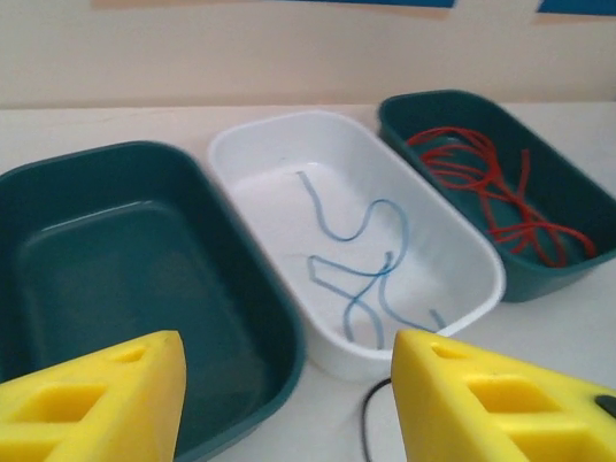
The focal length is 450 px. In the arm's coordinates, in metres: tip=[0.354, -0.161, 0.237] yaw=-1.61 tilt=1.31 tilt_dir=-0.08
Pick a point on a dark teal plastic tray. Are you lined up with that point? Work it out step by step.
Dark teal plastic tray: pixel (105, 246)
Spot straight below the gripper: below the picture
Error right in the picture ~ -0.117 m
Error up in the picture ~ 0.199 m
Picture right, in the arm's axes = (cos(yaw), sin(yaw)) = (cos(-1.61), sin(-1.61)) = (-0.039, -0.999)
Picture up, in the arm's axes = (-sin(yaw), cos(yaw)) = (0.999, -0.039)
Move = error right * picture right + error up * picture up = -0.117 * (-0.039, -0.999) + 0.199 * (0.999, -0.039) = (0.203, 0.109) m
New position = tip + move = (0.354, -0.161) + (0.203, 0.109) = (0.557, -0.052) m
Length of the move = sqrt(0.203**2 + 0.109**2) = 0.230 m
Lined up (within 0.02 m)? 0.230 >= 0.02, so no
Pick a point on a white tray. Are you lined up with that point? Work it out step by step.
White tray: pixel (266, 162)
Spot straight below the gripper: below the picture
Error right in the picture ~ 0.010 m
Error up in the picture ~ 0.310 m
Picture right, in the arm's axes = (cos(yaw), sin(yaw)) = (cos(-1.61), sin(-1.61)) = (-0.039, -0.999)
Picture up, in the arm's axes = (-sin(yaw), cos(yaw)) = (0.999, -0.039)
Move = error right * picture right + error up * picture up = 0.010 * (-0.039, -0.999) + 0.310 * (0.999, -0.039) = (0.309, -0.022) m
New position = tip + move = (0.354, -0.161) + (0.309, -0.022) = (0.663, -0.183) m
Length of the move = sqrt(0.309**2 + (-0.022)**2) = 0.310 m
Lined up (within 0.02 m)? 0.310 >= 0.02, so no
